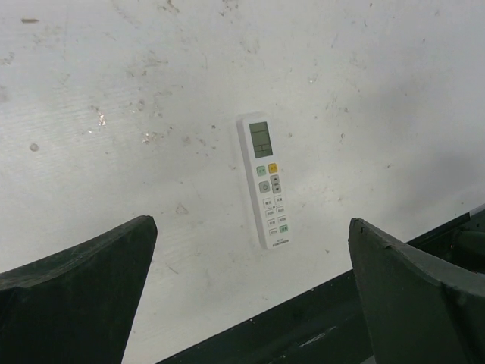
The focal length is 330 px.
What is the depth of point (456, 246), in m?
0.50
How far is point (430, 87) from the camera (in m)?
0.49
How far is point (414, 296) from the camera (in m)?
0.08
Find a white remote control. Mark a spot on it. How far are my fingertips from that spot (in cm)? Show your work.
Where the fingertips would meet: pixel (251, 223), depth ≈ 14.9 cm
White remote control: pixel (258, 155), depth ≈ 36.3 cm
Forward = object depth - fingertip depth = 36.3 - 14.9 = 21.4 cm
Right of the fingertips ≈ 0.1 cm
Down from the fingertips ≈ -5.1 cm
Total distance = √(forward² + right² + down²) = √(21.4² + 0.1² + (-5.1)²) = 22.0 cm
